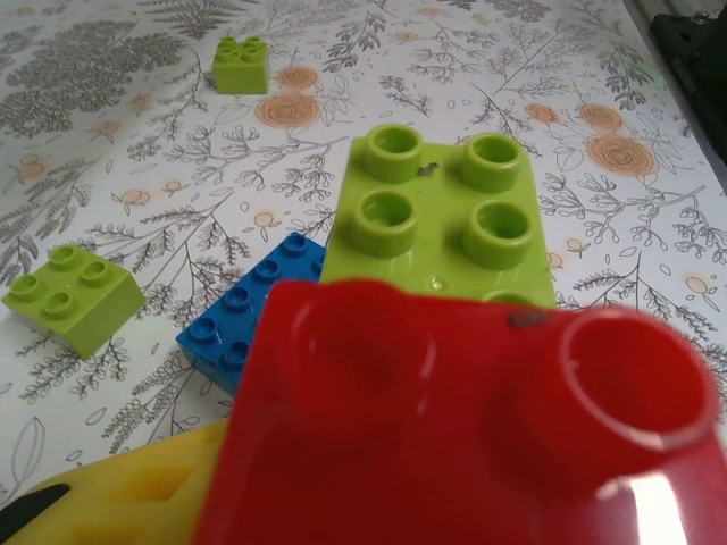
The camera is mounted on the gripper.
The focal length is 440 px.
Which side would I find the small green brick at (80, 298) on relative to my fingers, left or right? Tell me briefly. Left, I think.
Sideways, where's the blue brick at (216, 343) compared to the fingertips? Tell me briefly. 53 mm to the left or so.
remaining fingertip advance to the blue brick at (216, 343)? Tell me briefly. 55 mm more.
